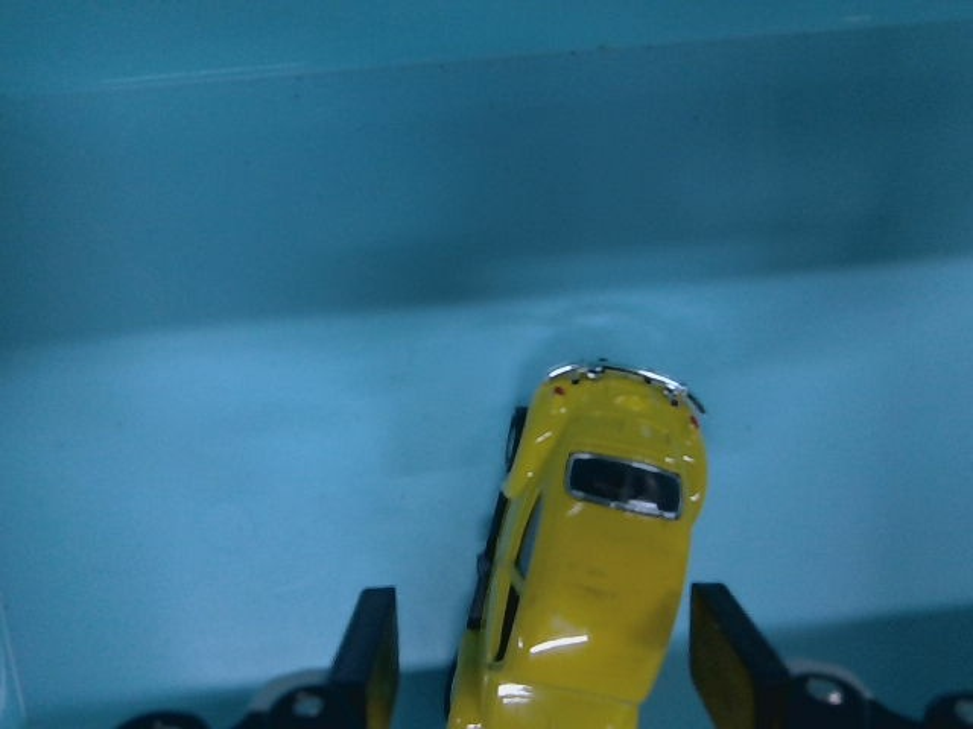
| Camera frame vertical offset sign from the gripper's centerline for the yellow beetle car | up |
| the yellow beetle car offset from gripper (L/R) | right by 0.8 cm |
